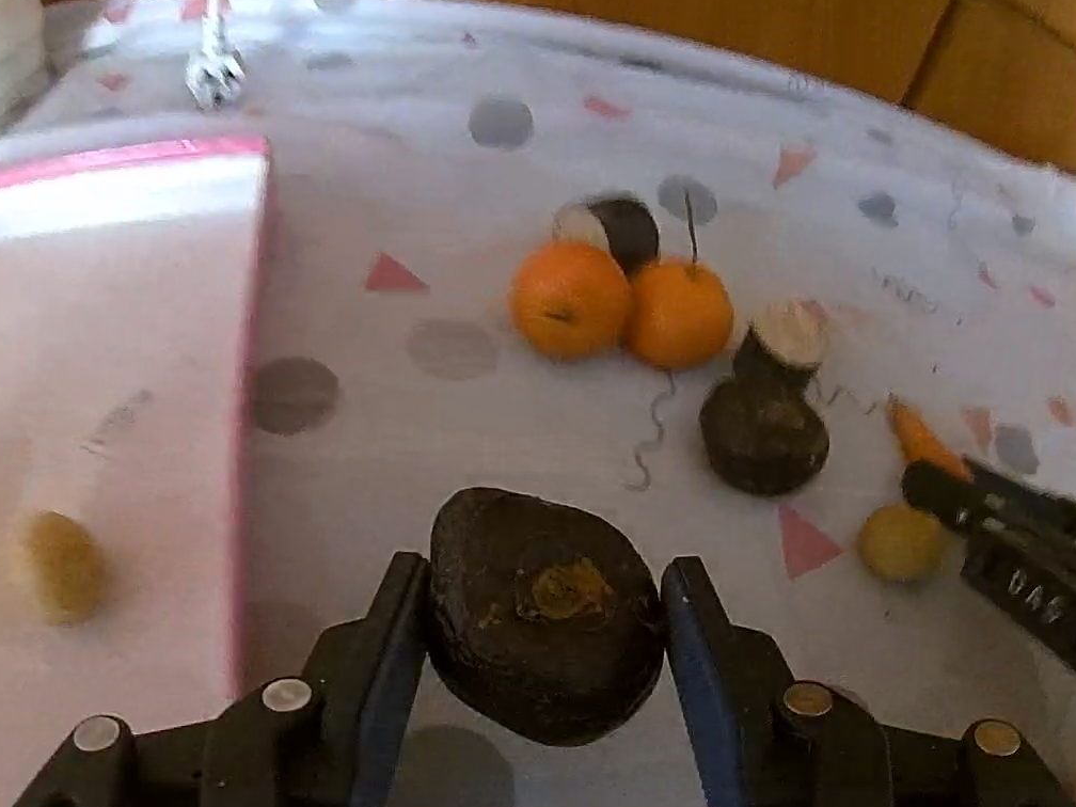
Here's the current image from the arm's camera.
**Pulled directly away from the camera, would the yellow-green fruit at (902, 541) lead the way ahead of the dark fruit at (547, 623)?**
yes

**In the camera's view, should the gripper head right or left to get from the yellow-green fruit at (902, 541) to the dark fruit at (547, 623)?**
left

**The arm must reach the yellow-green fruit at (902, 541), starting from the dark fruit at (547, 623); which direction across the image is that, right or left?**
right

